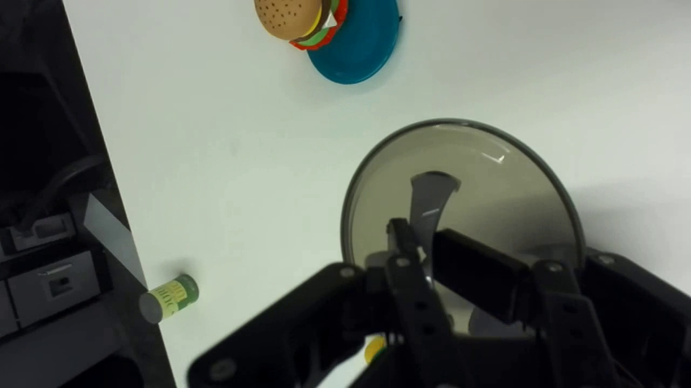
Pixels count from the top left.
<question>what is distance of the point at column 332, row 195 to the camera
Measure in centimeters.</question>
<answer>Roughly 42.7 cm.</answer>
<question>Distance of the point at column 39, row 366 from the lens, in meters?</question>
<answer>Estimated at 1.867 m.</answer>
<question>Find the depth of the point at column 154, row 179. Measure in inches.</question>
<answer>Estimated at 22.1 in.</answer>
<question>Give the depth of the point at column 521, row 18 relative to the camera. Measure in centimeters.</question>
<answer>The depth is 30.8 cm.</answer>
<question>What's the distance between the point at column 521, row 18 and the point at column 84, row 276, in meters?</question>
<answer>Roughly 2.408 m in a straight line.</answer>
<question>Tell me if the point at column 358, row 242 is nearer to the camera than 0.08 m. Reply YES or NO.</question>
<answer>NO</answer>
